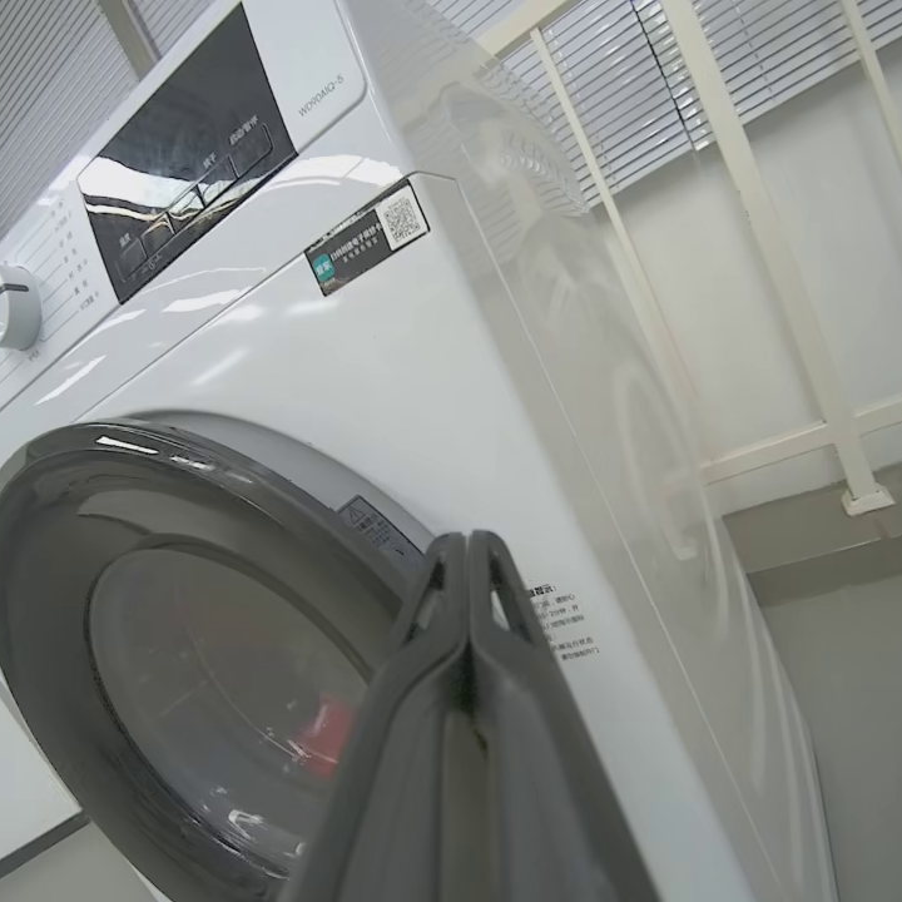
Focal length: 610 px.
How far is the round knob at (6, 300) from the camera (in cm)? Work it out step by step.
Real size ≈ 5.1 cm
Edge pixels: (6, 264), (6, 348)
Apparent size = 348 - 264 = 84 px
Distance from the camera = focal length × real size / apparent size = 610 × 5.1 / 84 = 37.0 cm
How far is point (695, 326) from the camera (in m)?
1.07
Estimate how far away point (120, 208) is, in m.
0.33
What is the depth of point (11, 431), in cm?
41.0
